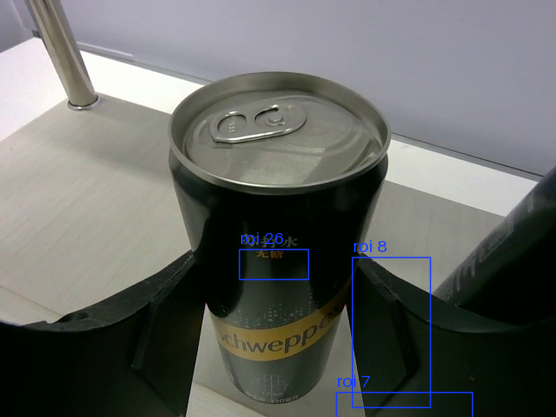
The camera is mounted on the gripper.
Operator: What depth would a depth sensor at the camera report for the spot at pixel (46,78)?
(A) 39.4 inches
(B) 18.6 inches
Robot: (B) 18.6 inches
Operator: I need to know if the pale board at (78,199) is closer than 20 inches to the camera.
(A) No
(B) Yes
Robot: (B) Yes
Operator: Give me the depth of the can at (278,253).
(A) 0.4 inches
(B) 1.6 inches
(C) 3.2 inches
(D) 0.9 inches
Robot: (C) 3.2 inches
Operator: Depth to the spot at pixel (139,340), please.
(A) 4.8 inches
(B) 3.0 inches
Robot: (B) 3.0 inches
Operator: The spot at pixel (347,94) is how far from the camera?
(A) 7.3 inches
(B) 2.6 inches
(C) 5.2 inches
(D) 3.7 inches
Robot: (D) 3.7 inches
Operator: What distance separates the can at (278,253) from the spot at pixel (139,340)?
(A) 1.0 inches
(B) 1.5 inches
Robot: (B) 1.5 inches
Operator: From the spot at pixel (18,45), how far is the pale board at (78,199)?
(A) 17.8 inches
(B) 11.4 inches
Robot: (A) 17.8 inches
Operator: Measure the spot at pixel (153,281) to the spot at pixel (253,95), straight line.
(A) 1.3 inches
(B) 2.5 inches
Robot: (B) 2.5 inches
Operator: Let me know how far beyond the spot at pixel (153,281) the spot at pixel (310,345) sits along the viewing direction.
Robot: 0.8 inches
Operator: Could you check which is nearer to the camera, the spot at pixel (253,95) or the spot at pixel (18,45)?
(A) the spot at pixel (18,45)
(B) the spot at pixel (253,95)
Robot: (B) the spot at pixel (253,95)
